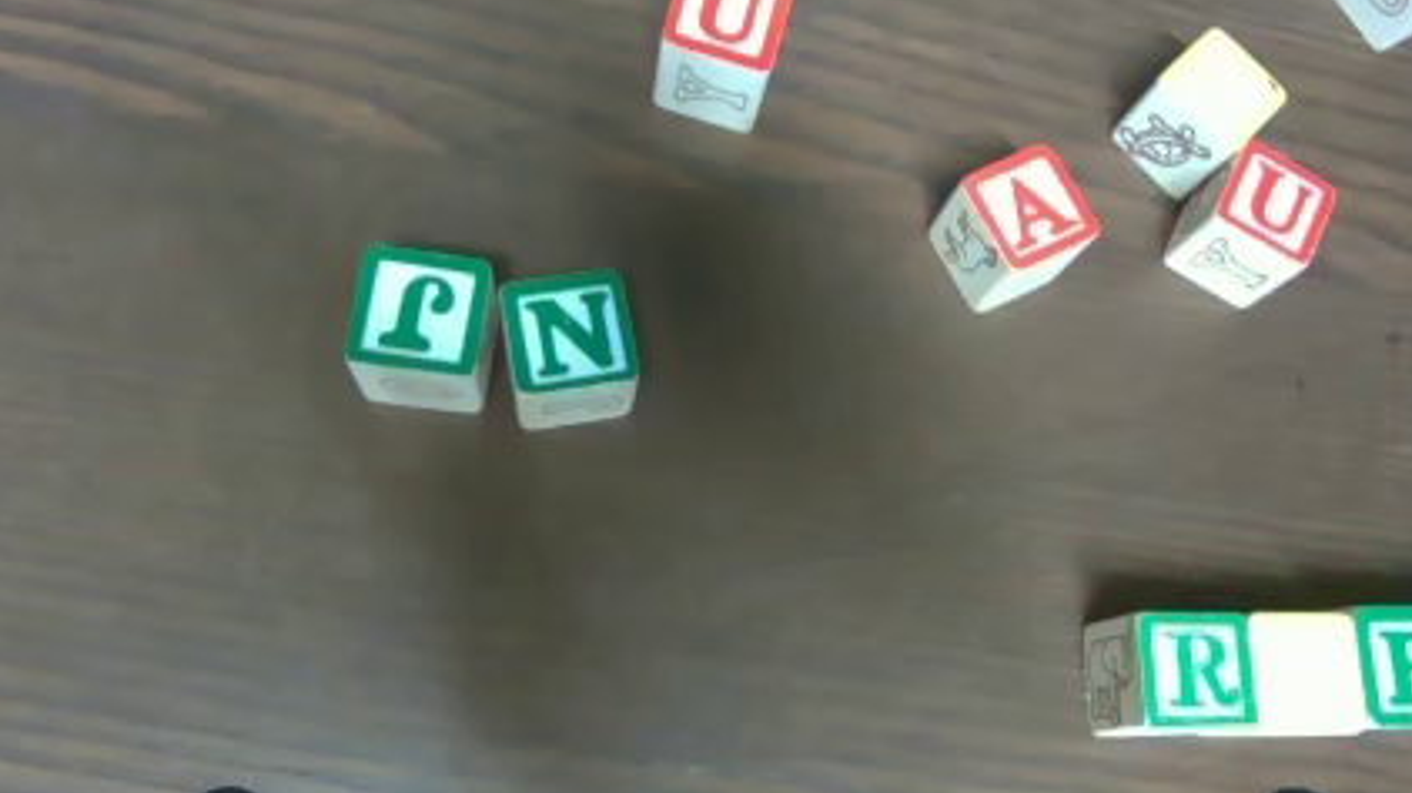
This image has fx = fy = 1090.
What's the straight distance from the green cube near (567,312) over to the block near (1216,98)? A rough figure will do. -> roughly 19 cm
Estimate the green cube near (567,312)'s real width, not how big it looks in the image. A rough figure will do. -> roughly 3 cm
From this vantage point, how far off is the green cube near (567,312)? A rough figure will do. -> roughly 26 cm
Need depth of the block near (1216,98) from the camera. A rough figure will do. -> roughly 30 cm
